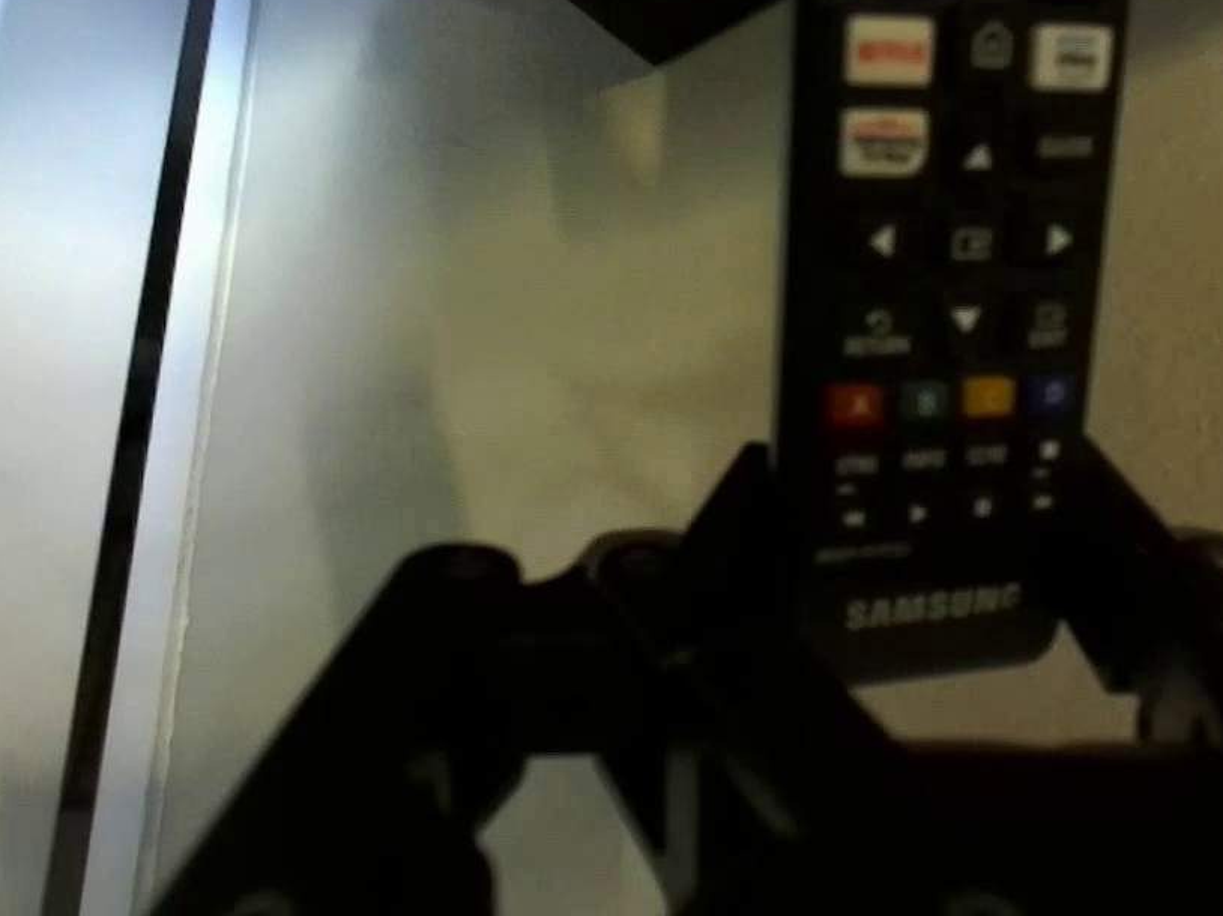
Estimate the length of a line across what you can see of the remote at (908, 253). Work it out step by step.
Physical size: about 4.0 cm
Opposite edges: (785, 249), (1099, 260)
Size in pixels = sqrt((1099 - 785)^2 + (260 - 249)^2) = 314 px
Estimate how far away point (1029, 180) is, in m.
0.133
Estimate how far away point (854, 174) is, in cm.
12.9
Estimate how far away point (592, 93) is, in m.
0.507
